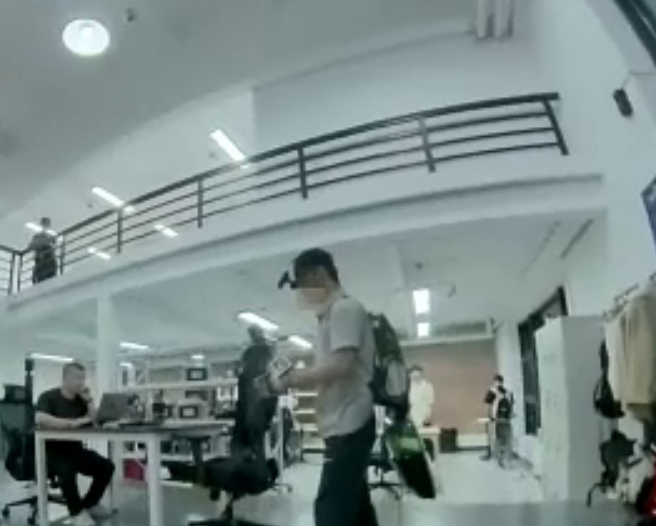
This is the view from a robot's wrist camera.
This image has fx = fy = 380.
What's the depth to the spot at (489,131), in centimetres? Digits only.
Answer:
405.7
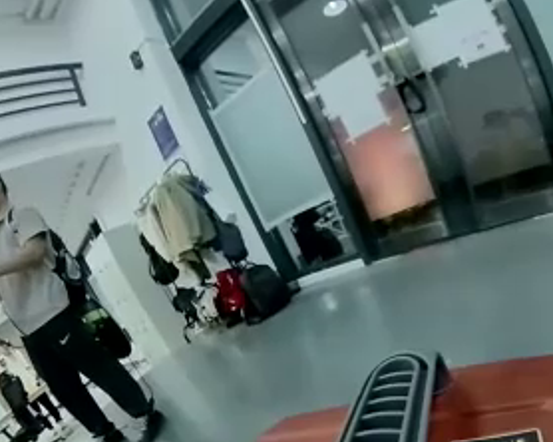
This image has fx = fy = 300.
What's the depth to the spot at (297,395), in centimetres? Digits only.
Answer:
100.4
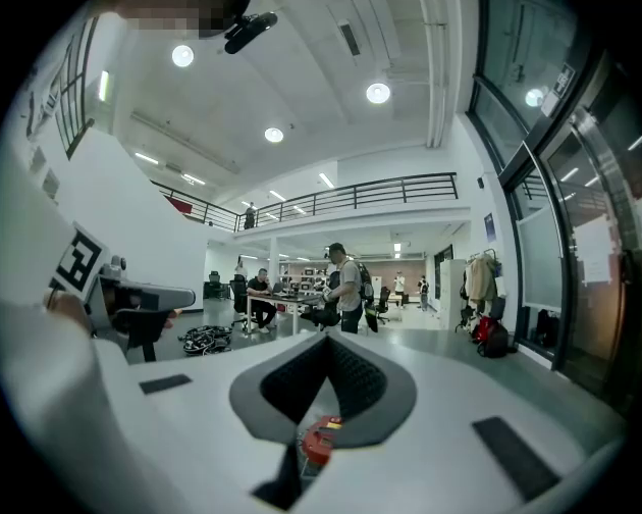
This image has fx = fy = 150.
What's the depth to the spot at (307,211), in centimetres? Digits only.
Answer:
495.4
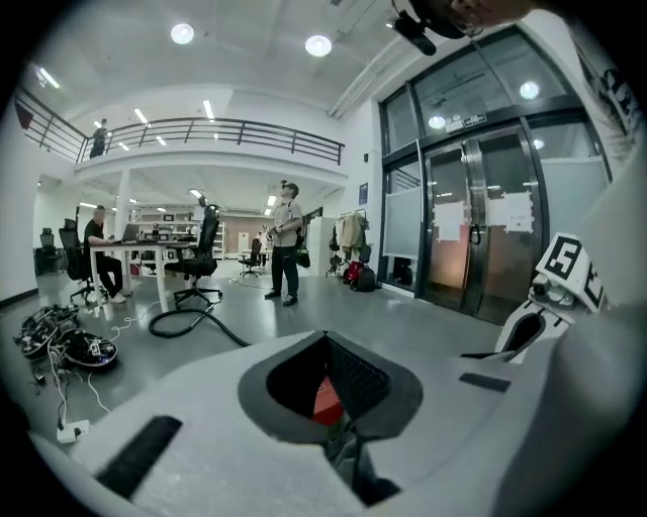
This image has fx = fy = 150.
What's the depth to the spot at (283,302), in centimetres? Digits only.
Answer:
193.9
